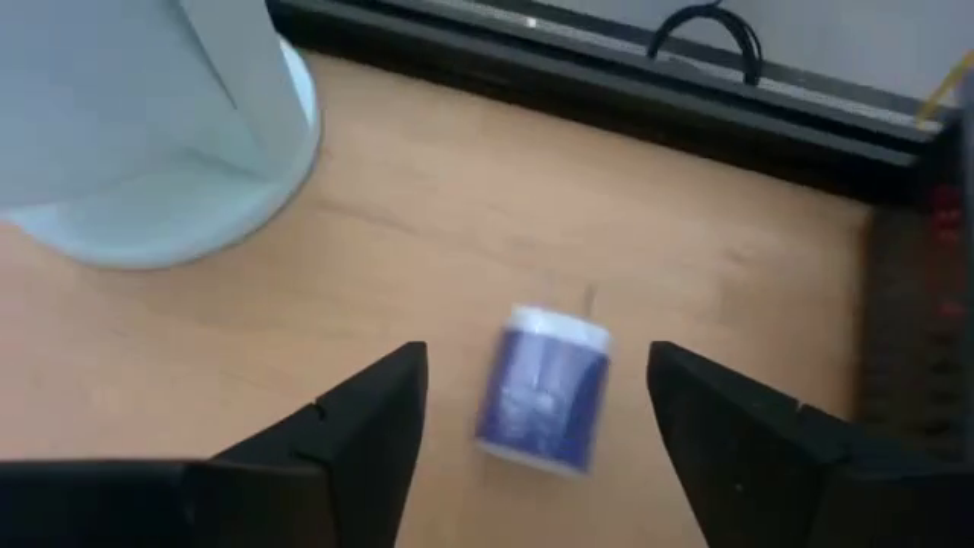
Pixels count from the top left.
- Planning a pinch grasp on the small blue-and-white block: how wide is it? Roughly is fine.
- Around 3cm across.
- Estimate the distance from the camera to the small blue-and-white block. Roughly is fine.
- That's 12cm.
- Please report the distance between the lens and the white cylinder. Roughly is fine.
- I'd say 11cm.
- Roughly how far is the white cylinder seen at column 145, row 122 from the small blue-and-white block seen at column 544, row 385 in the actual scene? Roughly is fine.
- Straight line: 11cm.
